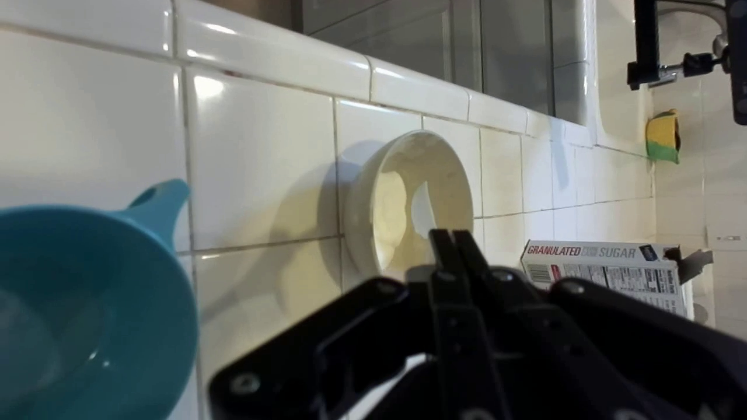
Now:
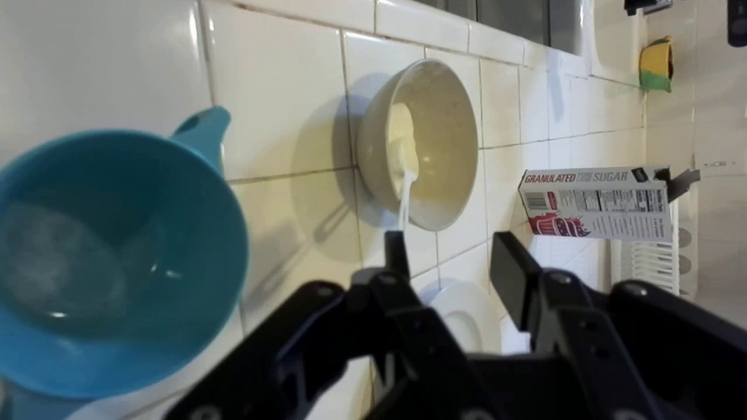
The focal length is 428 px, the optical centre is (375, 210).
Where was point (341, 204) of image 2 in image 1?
[324, 276]
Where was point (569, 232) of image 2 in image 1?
hidden
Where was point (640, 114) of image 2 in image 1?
[648, 183]
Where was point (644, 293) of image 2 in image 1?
on the gripper
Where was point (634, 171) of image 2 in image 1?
[642, 249]
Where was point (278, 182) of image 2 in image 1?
[255, 252]
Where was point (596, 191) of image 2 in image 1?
[603, 267]
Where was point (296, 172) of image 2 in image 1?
[275, 241]
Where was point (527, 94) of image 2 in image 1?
[530, 163]
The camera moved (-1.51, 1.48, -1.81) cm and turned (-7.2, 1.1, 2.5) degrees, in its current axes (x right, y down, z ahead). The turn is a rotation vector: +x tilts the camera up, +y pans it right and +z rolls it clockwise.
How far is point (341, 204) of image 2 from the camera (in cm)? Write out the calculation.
In image 1: (324, 276)
Lens distortion: small
With the camera's turn undone = (324, 276) rotated by (7.2, -1.1, -2.5) degrees = (318, 224)
Disparity in x = 318 - 341 = -23 px
Pixels from centre = 318 - 375 = -57 px
Depth = (focal length * move right - pixels from centre * move ahead) / disparity = (428 * (-1.51) - (-57) * (-1.81)) / (-23) = (-646.28 - 103.17) / (-23) = -749.45 / (-23) = 32.6 cm
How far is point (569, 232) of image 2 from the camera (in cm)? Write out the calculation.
In image 1: hidden, so can't triangulate
Depth: about 59.2 cm
